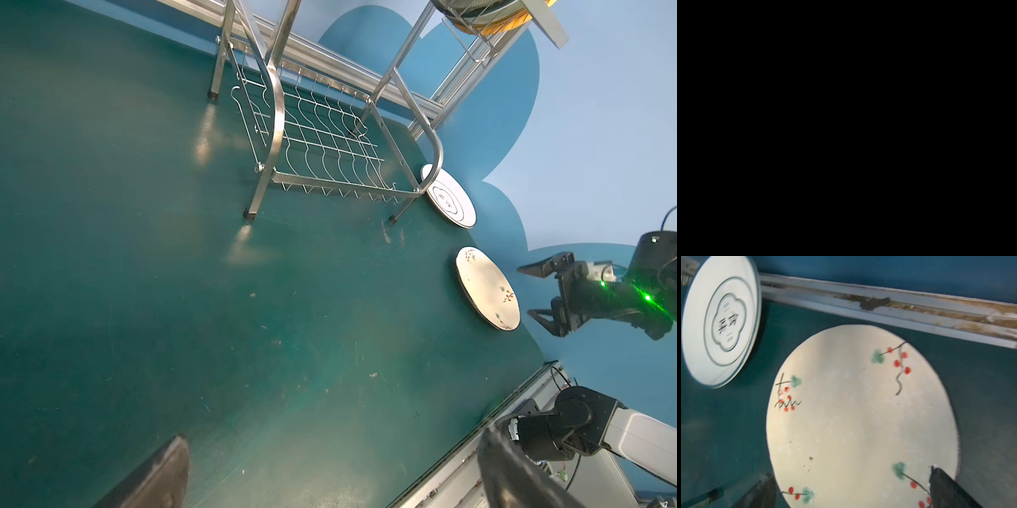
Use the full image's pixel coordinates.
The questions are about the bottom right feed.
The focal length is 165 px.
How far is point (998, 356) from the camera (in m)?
0.133
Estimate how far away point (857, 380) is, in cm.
16.8
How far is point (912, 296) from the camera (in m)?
0.165
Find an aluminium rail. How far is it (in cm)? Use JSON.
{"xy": [917, 314], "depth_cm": 15.9}
